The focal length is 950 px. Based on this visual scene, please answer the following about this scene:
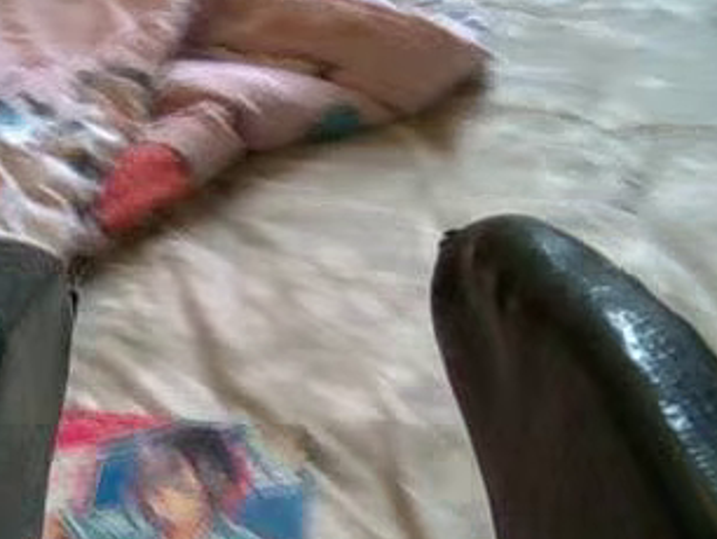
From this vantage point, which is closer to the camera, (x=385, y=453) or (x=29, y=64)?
(x=385, y=453)

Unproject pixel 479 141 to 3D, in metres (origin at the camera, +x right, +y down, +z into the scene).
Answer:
(0.084, -0.091, 0.715)

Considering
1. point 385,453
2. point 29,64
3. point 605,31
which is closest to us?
point 385,453

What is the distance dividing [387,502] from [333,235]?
0.216 meters

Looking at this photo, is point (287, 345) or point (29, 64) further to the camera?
point (29, 64)

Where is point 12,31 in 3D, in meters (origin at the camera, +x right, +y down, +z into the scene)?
(-0.272, -0.186, 0.731)

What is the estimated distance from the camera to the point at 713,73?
851 millimetres

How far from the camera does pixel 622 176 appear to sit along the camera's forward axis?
69.6cm

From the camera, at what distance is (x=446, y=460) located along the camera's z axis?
450 mm

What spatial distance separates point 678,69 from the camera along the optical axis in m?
0.849

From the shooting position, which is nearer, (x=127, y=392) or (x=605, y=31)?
(x=127, y=392)

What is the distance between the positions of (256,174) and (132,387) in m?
0.224

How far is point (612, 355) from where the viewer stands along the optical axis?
70 mm

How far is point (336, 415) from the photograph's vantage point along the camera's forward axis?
1.523 ft

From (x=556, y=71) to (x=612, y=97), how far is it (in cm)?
5.5

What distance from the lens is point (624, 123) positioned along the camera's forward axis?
0.764 metres

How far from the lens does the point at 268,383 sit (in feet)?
1.564

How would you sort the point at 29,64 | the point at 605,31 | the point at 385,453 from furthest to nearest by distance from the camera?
the point at 605,31, the point at 29,64, the point at 385,453

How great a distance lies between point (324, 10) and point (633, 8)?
38.2 centimetres

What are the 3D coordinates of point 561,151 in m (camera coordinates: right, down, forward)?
(0.143, -0.083, 0.717)

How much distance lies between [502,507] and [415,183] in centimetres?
57.5

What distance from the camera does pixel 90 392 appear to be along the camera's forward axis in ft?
1.487

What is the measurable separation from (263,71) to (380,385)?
0.270 m
